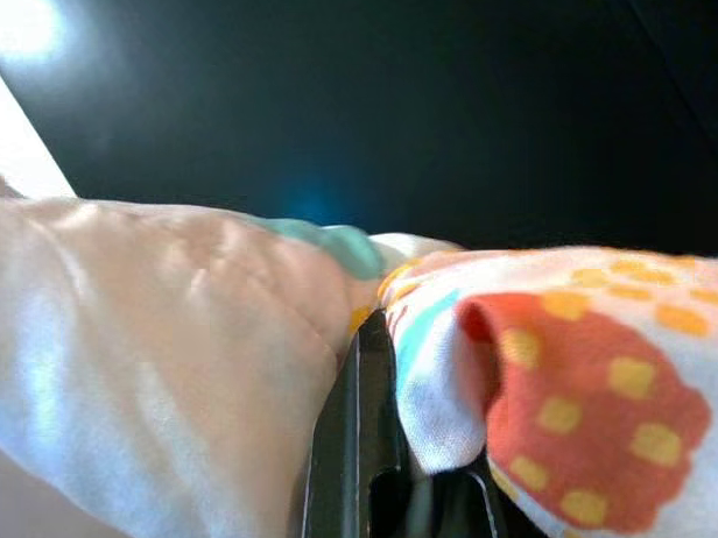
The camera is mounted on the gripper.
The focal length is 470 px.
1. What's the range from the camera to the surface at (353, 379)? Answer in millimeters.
74
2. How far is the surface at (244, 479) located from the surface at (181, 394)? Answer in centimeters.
1.7
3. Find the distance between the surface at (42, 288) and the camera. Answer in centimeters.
8.4
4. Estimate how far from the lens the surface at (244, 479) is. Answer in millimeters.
70
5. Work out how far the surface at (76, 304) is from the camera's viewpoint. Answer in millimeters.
84
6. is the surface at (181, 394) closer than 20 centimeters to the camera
yes
